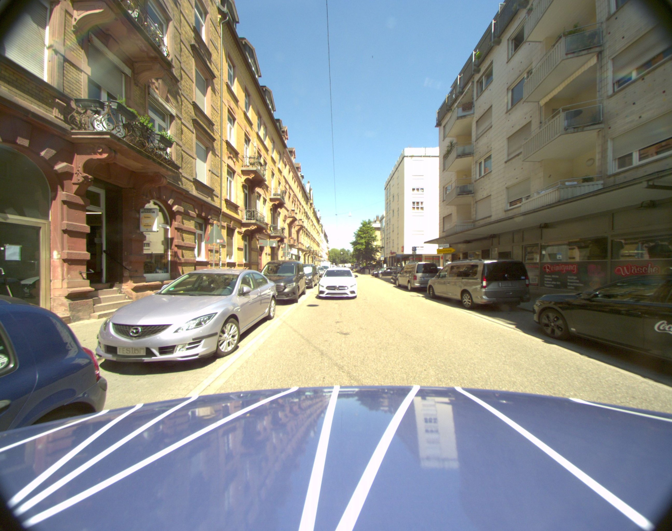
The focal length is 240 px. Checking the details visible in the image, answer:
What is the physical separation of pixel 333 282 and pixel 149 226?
22.8 feet

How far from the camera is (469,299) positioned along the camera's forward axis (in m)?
8.46

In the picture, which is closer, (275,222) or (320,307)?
(320,307)

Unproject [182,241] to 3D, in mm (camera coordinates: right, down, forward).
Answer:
(-6544, -1118, 9984)

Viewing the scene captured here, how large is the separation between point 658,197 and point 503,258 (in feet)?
25.4

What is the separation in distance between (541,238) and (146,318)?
1506 cm

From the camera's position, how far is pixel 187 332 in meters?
3.19

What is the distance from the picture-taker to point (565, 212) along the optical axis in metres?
8.78

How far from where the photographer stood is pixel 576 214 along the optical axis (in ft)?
29.2

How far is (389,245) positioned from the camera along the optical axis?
153 feet

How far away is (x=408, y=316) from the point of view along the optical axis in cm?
772

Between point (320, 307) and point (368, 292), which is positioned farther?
point (368, 292)

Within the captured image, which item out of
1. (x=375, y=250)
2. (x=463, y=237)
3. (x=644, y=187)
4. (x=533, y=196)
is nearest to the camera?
(x=644, y=187)

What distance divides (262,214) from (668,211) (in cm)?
2130

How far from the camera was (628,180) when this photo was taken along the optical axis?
759 centimetres

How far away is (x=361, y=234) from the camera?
5701 cm

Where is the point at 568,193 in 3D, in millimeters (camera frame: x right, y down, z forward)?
(8388, -2695, 8548)

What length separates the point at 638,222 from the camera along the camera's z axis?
302 inches

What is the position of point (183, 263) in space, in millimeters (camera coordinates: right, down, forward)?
(-6510, -211, 9968)

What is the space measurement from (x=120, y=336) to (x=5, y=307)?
539 centimetres

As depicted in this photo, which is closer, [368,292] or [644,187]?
[644,187]

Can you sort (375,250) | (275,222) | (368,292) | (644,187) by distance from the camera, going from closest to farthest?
(644,187) < (368,292) < (275,222) < (375,250)

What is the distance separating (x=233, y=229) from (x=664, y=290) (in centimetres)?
1627
